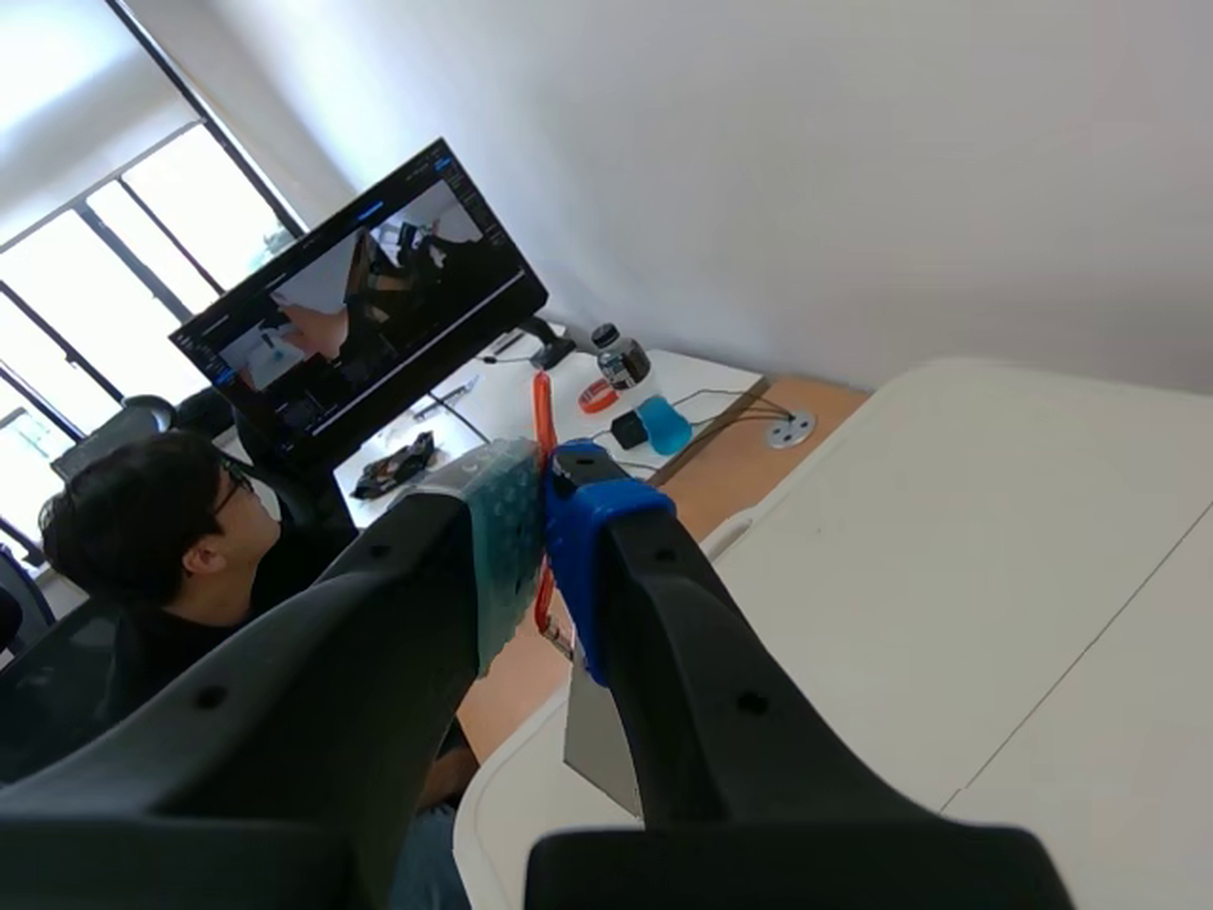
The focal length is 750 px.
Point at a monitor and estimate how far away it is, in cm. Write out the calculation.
Pixel: (381, 302)
Endpoints: (239, 410), (495, 218)
Apparent size = sqrt((495 - 239)^2 + (410 - 218)^2) = 320 px
Physical size ≈ 60.9 cm
Depth = focal length * physical size / apparent size = 750 * 60.9 / 320 = 142.7 cm
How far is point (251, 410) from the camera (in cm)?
138.5
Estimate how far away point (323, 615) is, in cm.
7.5
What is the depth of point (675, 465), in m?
1.153
